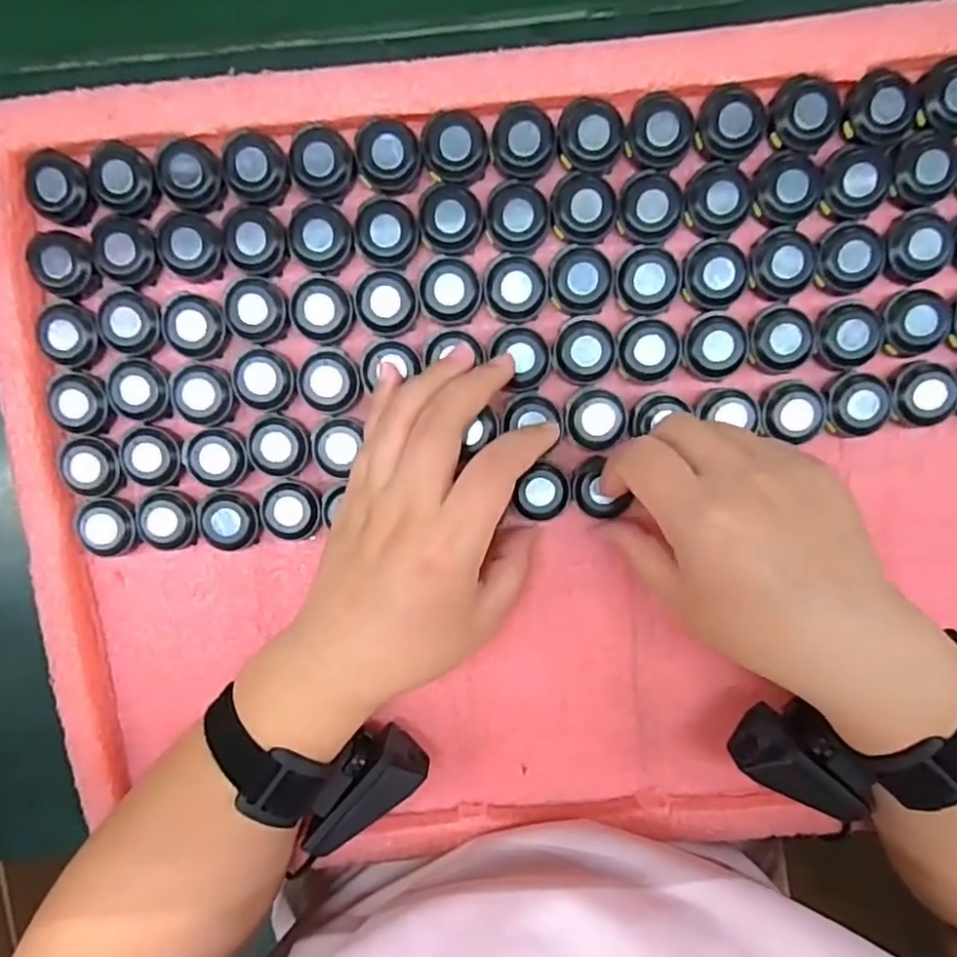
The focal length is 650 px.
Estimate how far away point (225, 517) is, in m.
0.310
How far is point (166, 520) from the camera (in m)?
0.314
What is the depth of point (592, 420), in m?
0.301
